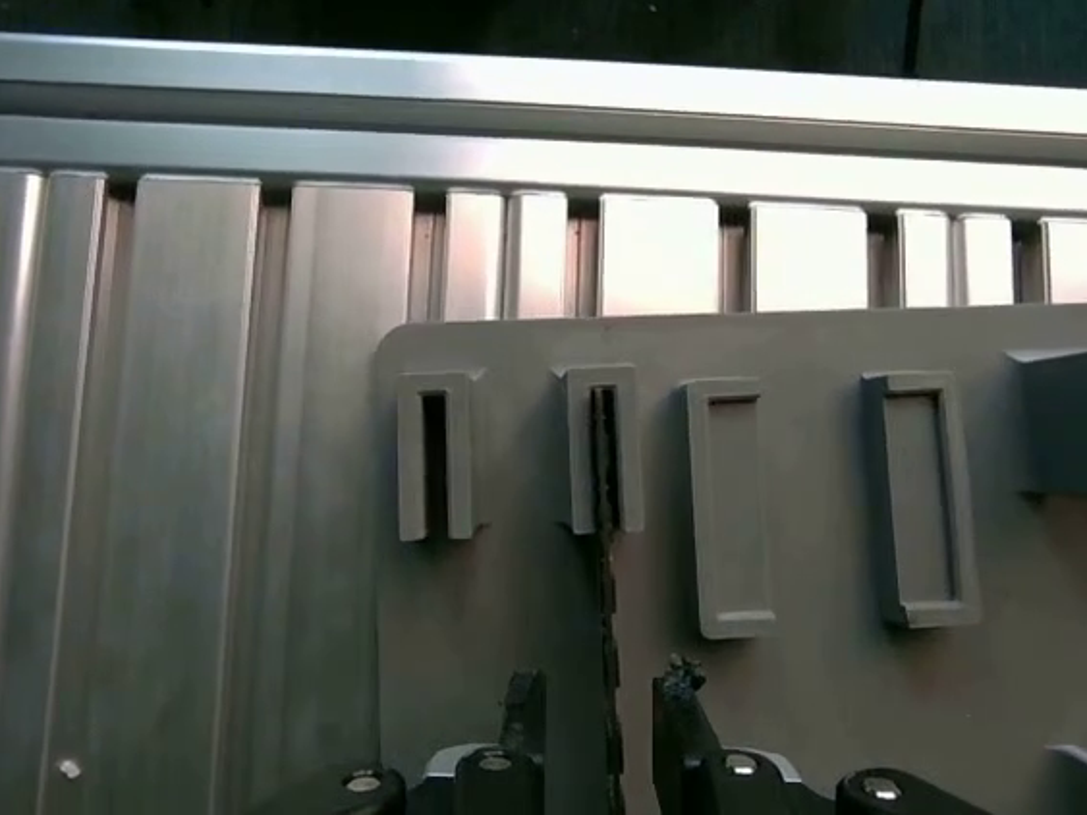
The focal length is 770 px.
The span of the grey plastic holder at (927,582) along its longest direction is 6 cm.
